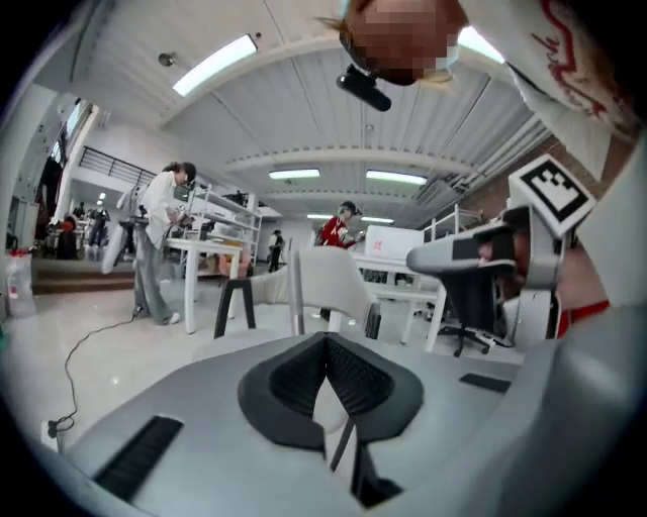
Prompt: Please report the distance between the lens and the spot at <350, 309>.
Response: Roughly 55 centimeters.

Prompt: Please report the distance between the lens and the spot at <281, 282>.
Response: Roughly 63 centimeters.

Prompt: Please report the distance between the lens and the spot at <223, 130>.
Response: Roughly 207 centimeters.

